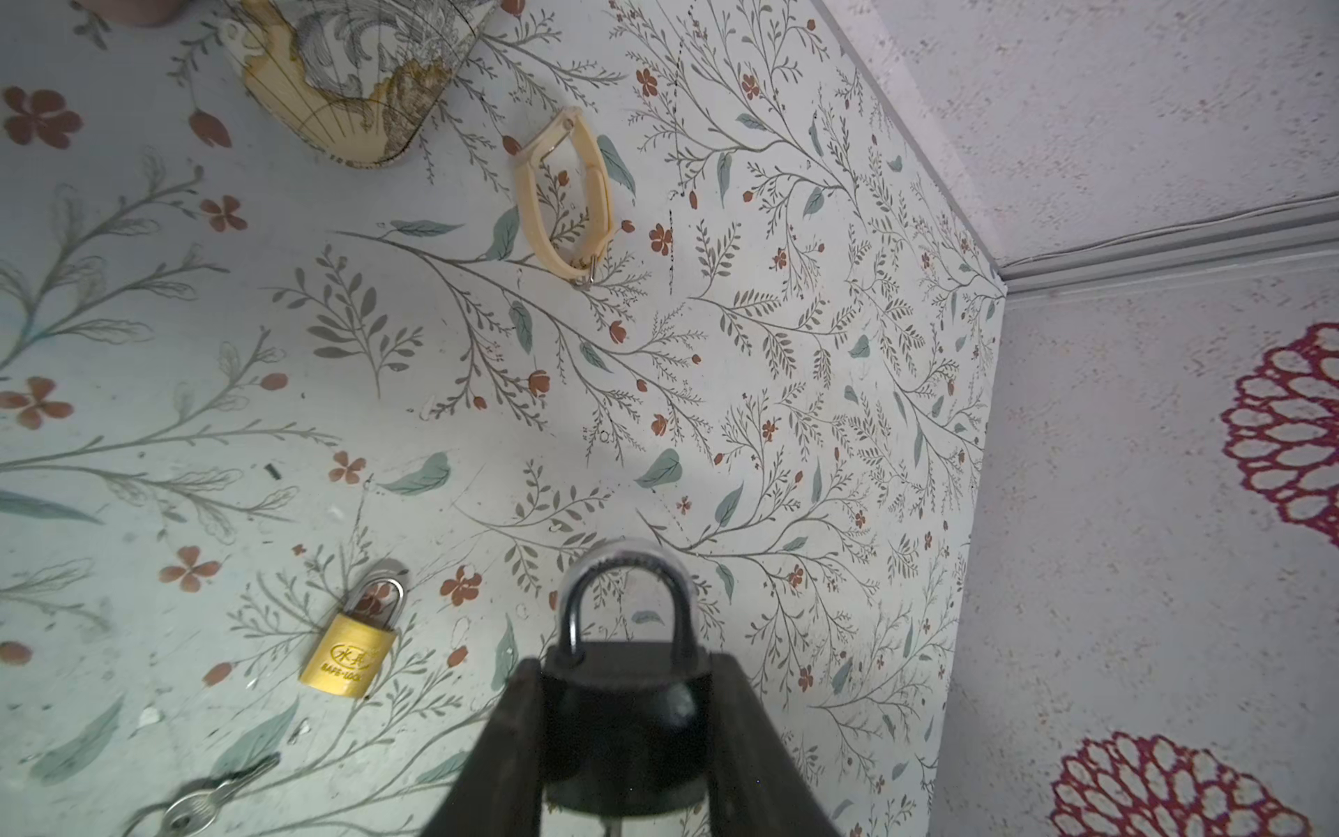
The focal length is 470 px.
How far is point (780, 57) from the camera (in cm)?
33.3
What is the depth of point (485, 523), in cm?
21.7
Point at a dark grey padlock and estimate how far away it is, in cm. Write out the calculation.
Position in the image: (625, 692)
Edges: (542, 679), (709, 679)
Apparent size = 709 - 542 = 167 px
Real size ≈ 3.1 cm
Depth = focal length * real size / apparent size = 470 * 3.1 / 167 = 8.7 cm
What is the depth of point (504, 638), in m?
0.223
